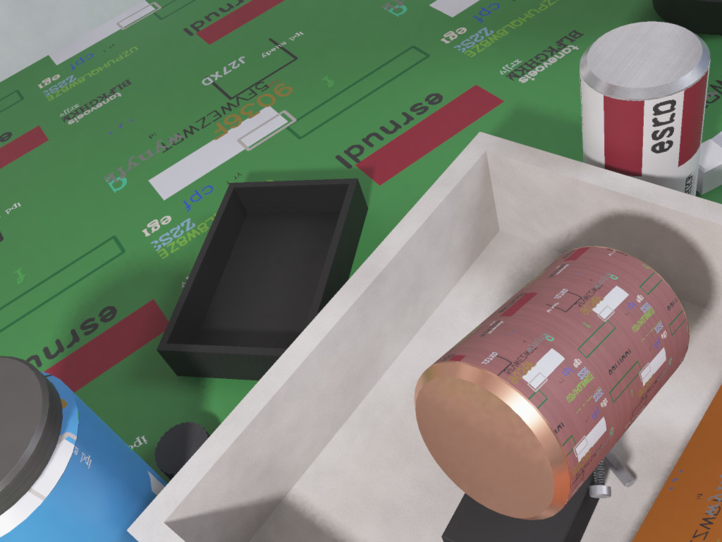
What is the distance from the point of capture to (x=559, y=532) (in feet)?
1.108

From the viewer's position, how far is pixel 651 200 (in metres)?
0.401

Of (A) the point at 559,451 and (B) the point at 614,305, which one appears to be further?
(B) the point at 614,305

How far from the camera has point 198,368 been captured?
49.0 cm

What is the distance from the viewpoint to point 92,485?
34.1 centimetres

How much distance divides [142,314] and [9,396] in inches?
8.64

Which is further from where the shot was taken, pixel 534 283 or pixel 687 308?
pixel 687 308

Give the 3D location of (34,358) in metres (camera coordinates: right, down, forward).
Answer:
(-0.236, 0.063, 0.548)

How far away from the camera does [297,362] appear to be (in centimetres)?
39.2

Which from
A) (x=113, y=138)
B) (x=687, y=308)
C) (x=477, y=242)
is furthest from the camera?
(x=113, y=138)

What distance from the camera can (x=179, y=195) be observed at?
2.058 ft

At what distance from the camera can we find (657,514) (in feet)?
1.039

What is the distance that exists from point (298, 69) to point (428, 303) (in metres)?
0.325

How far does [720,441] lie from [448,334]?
0.586 ft

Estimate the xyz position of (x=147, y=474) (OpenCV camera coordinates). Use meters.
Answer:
(-0.111, 0.106, 0.394)

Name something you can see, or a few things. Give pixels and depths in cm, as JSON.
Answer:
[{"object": "can", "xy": [551, 381], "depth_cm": 28.0}]

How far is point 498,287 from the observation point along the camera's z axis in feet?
1.576

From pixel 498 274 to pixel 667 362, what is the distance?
175 mm
